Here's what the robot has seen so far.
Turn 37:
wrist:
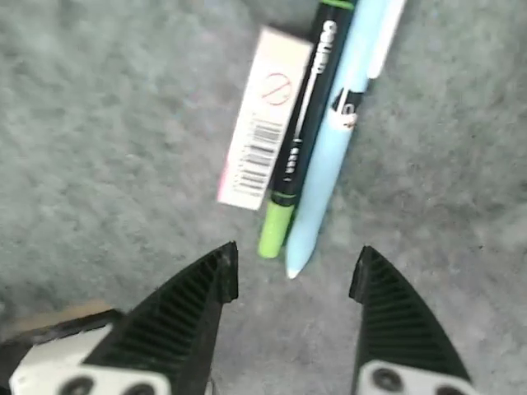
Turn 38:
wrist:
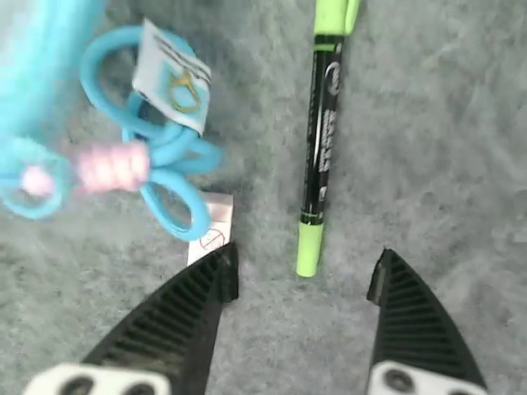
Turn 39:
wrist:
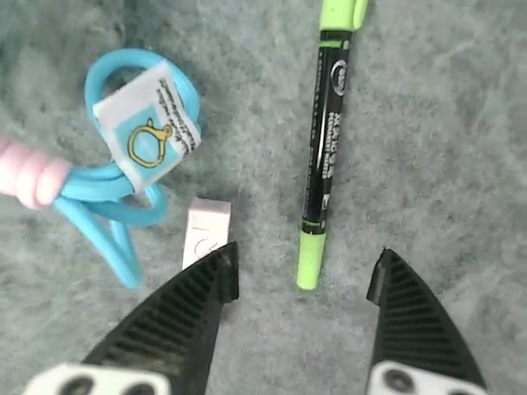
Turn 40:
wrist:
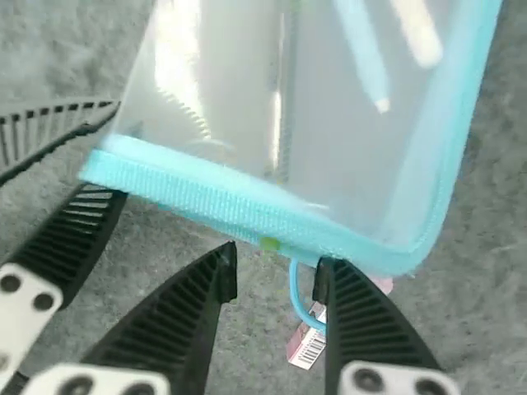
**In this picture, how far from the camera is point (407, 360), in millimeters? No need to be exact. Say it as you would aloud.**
Eighty-two millimetres.

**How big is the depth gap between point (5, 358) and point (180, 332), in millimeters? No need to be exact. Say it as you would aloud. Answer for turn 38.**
Eighty-eight millimetres.

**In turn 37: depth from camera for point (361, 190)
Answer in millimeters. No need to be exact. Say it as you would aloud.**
One hundred forty-six millimetres.

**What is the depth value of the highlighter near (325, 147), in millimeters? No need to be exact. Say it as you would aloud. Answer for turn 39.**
One hundred thirty-eight millimetres.

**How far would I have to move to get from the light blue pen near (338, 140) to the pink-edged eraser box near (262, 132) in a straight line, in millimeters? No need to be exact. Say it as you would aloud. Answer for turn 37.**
Twenty-seven millimetres.

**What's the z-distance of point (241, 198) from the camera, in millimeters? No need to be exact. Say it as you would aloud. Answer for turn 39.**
One hundred fifty-one millimetres.

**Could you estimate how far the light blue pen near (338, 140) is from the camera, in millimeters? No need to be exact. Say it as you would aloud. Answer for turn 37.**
One hundred twenty-eight millimetres.

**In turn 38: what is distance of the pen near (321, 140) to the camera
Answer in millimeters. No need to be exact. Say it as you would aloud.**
One hundred forty-five millimetres.

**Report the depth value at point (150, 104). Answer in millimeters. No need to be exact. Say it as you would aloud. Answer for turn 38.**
One hundred forty-seven millimetres.

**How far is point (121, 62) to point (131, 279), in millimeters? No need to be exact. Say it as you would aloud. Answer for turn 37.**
Ninety-six millimetres.

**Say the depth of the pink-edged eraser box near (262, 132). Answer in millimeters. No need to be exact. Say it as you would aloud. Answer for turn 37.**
One hundred twenty-one millimetres.

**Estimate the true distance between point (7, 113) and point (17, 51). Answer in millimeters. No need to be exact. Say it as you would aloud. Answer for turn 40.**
One hundred two millimetres.

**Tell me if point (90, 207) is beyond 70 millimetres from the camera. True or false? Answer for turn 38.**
True.

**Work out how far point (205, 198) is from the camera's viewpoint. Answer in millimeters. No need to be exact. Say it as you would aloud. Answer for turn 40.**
One hundred thirty-four millimetres.

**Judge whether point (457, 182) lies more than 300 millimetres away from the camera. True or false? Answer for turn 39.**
False.

